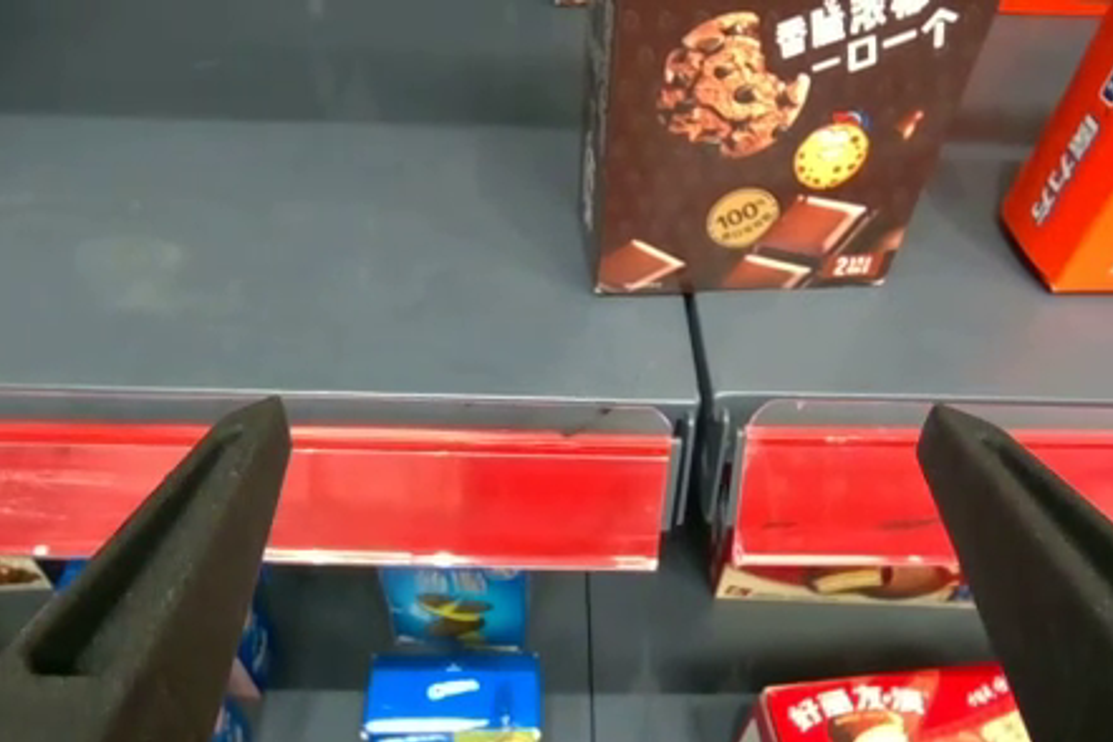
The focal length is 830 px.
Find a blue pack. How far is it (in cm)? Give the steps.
Location: (450, 705)
Endpoints: (364, 729), (538, 729)
Apparent size = 538 - 364 = 174 px
Physical size: about 9.8 cm
Depth = focal length * physical size / apparent size = 830 * 9.8 / 174 = 46.7 cm
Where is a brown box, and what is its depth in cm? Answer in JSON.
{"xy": [771, 102], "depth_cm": 20.6}
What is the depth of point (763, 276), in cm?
24.7
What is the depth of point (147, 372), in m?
0.227
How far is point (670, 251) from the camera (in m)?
0.239
